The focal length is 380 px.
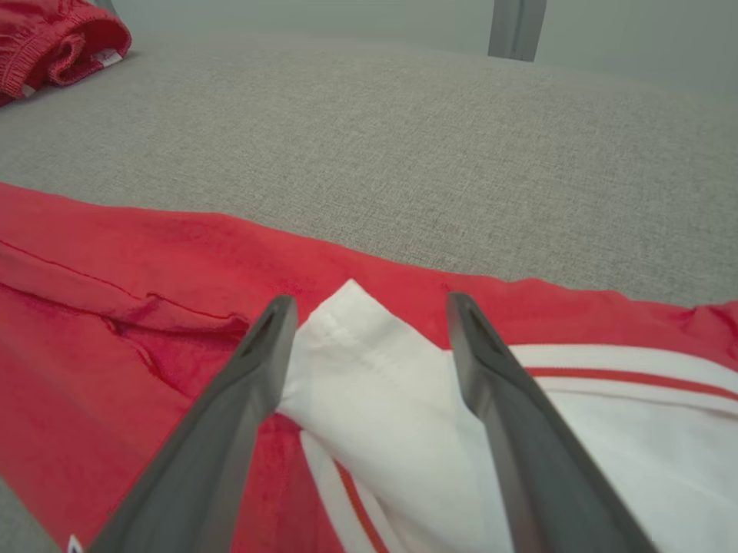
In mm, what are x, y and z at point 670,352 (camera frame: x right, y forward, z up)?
(90, 115, -23)

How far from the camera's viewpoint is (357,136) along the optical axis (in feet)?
0.813

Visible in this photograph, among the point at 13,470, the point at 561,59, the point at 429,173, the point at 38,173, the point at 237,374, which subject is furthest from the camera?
the point at 561,59

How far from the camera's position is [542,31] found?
0.564 metres

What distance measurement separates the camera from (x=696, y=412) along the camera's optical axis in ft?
0.346

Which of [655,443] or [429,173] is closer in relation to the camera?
[655,443]

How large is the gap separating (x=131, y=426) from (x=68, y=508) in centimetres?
4.0

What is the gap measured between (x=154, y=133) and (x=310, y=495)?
0.919 ft

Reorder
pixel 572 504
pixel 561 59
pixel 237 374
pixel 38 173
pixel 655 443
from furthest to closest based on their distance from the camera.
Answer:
pixel 561 59
pixel 38 173
pixel 655 443
pixel 237 374
pixel 572 504

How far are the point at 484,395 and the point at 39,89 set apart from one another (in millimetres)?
520

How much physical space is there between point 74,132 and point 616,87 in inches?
16.92

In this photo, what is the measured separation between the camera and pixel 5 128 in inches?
12.90

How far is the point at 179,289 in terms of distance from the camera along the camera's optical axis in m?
0.158

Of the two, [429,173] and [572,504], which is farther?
[429,173]

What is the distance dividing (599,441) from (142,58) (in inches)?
19.86

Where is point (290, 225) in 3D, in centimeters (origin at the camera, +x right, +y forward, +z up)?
(-4.2, 20.3, 2.7)

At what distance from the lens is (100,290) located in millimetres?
165

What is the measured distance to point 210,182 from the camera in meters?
0.233

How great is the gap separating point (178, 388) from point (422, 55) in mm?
336

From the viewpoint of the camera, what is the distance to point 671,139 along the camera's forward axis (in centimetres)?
23.1

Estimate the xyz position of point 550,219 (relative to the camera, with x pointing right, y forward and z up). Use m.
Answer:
(0.090, 0.190, 0.028)

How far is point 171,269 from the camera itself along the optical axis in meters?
0.167

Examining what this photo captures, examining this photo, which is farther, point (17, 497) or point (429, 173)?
point (429, 173)
